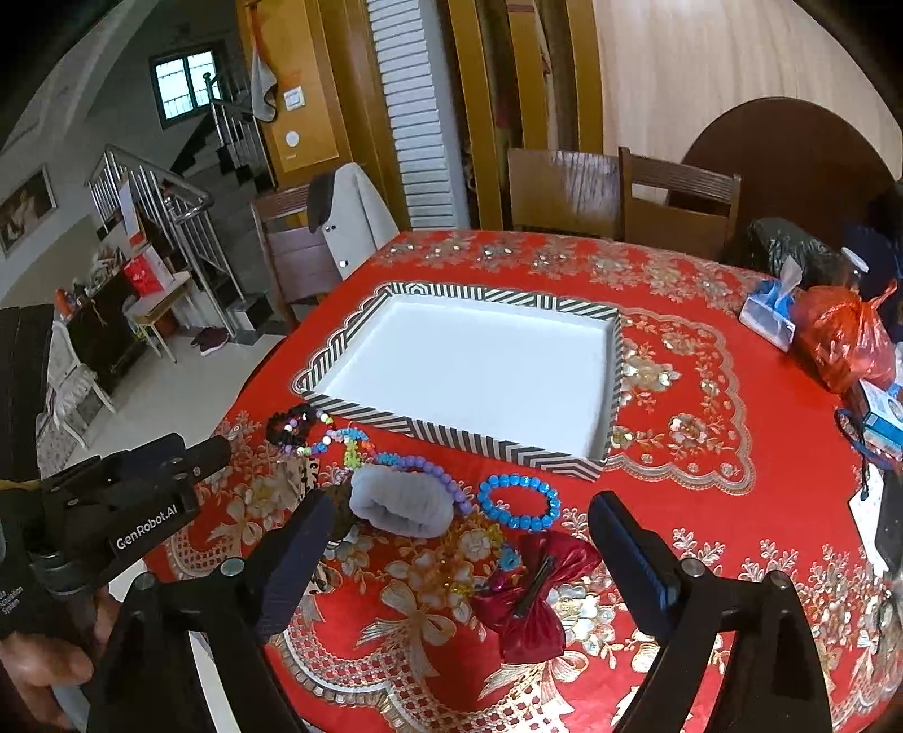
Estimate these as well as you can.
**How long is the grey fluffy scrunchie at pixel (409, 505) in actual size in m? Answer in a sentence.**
It's about 0.080 m long.

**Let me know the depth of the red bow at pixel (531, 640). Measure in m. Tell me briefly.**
About 0.196 m.

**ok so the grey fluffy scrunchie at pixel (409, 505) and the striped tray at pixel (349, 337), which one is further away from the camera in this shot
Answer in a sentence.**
That's the striped tray.

